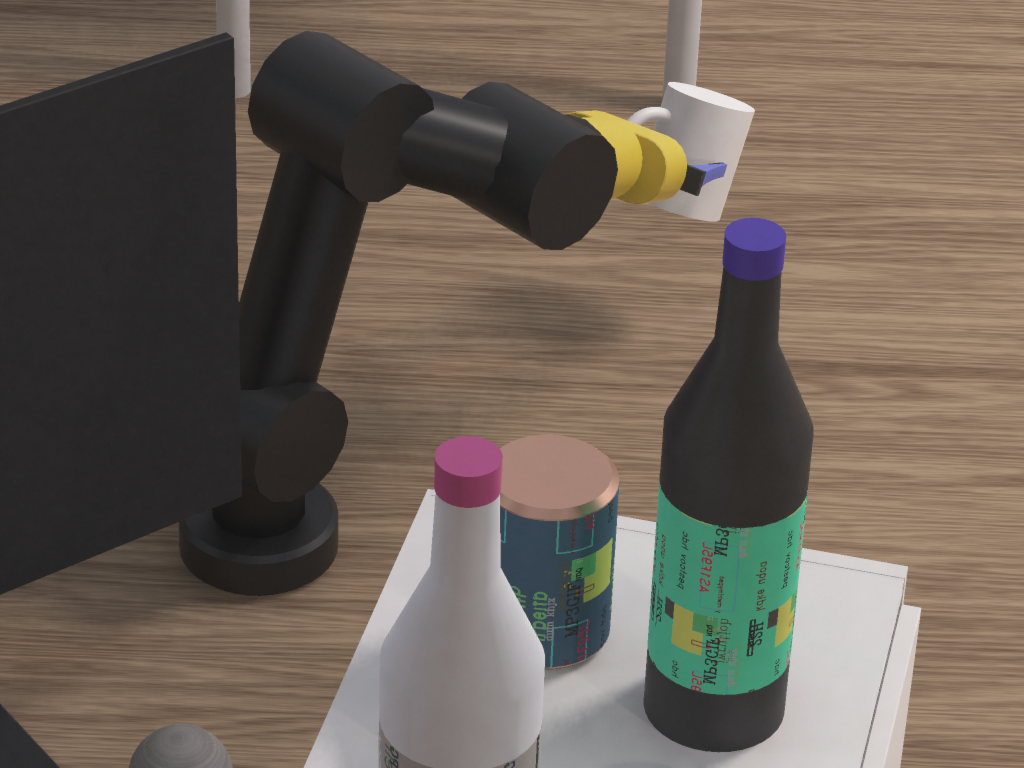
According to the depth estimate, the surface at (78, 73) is 290 cm from the camera.
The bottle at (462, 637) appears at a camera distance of 151 cm.
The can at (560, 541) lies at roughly 177 cm from the camera.
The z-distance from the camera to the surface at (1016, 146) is 285 cm.
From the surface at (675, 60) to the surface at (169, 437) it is 85 cm.
